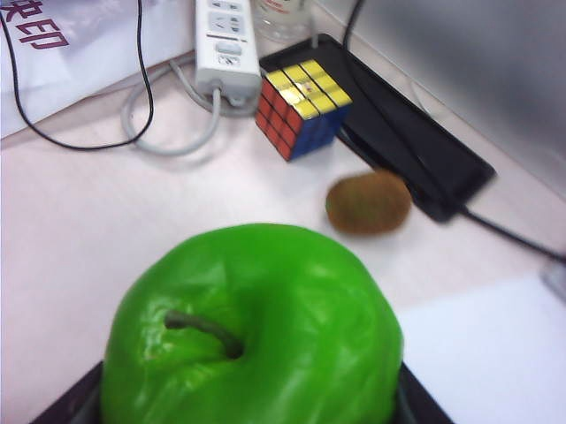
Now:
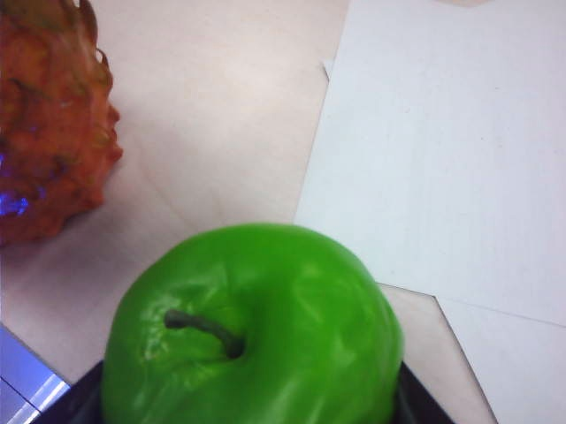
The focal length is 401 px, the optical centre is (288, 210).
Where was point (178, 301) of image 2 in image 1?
moved
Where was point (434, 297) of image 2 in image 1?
out of view
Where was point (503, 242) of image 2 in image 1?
out of view
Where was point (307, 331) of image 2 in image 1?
moved
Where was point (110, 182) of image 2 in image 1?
out of view
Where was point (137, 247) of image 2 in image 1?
out of view
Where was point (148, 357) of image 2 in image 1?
moved
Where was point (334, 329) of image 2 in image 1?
moved
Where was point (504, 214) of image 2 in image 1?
out of view
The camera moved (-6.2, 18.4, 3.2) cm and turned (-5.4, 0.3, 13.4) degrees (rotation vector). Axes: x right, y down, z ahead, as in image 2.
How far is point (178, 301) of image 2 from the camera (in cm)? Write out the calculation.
In image 1: it moved, so can't triangulate
Depth: about 9.0 cm
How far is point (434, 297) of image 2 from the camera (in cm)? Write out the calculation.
In image 1: out of view, so can't triangulate
Depth: about 16.9 cm
